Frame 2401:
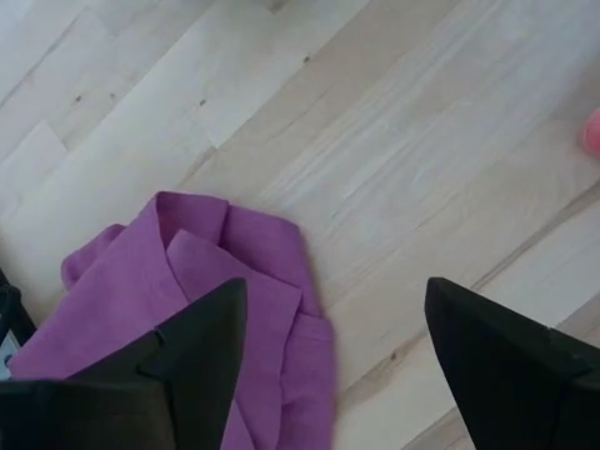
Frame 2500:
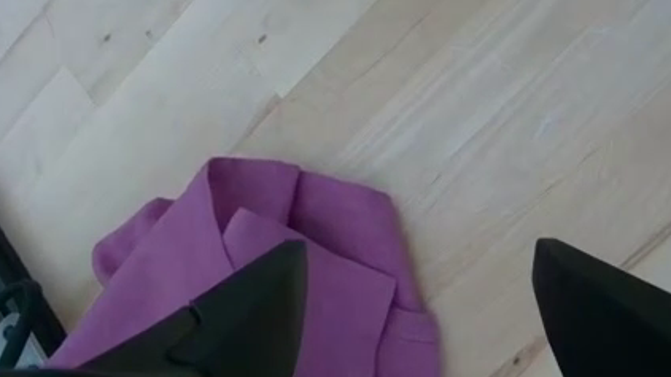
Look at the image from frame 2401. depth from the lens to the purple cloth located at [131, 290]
0.228 metres
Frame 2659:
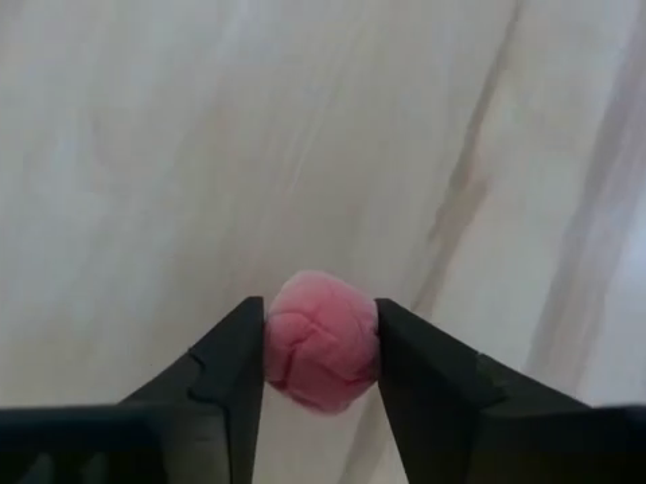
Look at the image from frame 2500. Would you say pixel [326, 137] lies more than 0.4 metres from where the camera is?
no
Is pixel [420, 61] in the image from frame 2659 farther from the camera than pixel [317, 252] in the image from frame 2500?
no
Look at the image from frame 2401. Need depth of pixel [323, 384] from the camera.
0.252 metres
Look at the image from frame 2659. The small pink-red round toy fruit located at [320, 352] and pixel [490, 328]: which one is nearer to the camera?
the small pink-red round toy fruit located at [320, 352]
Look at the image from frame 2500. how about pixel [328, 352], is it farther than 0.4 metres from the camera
no
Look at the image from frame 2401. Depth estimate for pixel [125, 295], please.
0.228 metres
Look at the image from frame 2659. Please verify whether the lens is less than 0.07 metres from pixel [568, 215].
no
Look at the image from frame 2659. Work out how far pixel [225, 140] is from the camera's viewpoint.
0.128 metres
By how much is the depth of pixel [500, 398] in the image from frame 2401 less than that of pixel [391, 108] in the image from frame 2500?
0.205 metres
